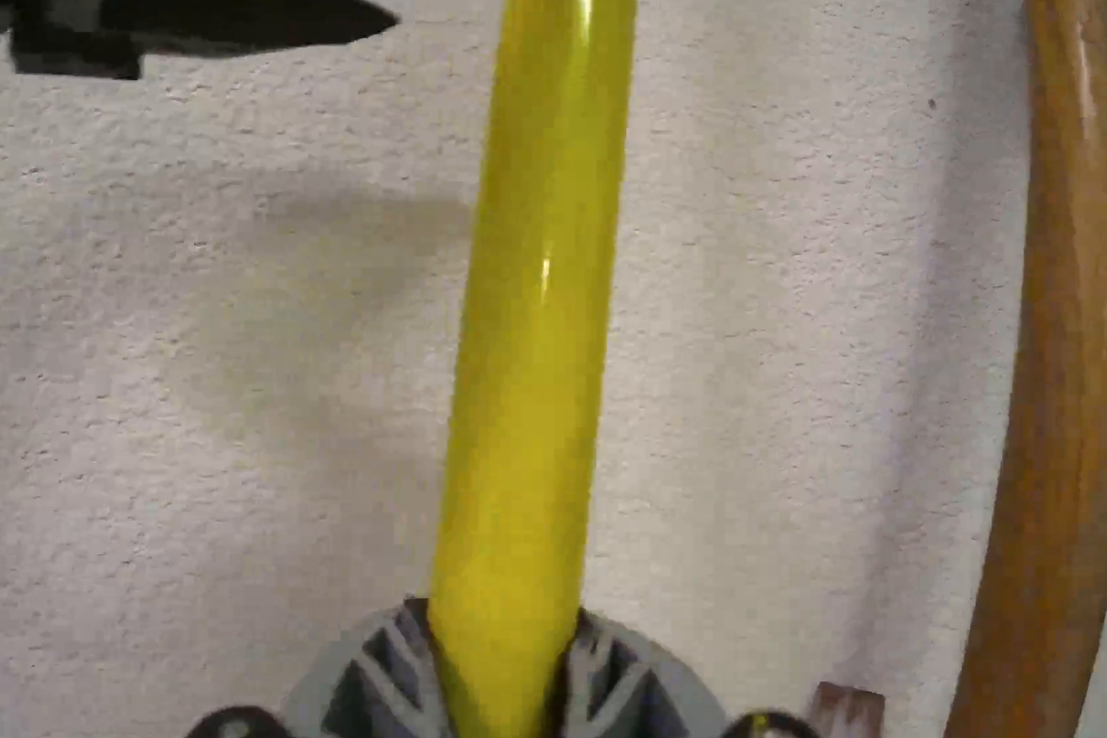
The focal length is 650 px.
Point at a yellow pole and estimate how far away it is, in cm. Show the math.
Location: (532, 352)
Opposite edges: (451, 422), (595, 437)
Size in the image = √((595 − 451)² + (437 − 422)²) = 145 px
True size ≈ 2.4 cm
Depth = focal length × true size / size in the image = 650 × 2.4 / 145 = 10.8 cm
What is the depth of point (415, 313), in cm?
20.5
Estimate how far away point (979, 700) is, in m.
0.155
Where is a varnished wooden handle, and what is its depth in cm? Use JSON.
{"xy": [1059, 508], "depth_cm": 14.6}
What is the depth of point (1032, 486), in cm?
15.3
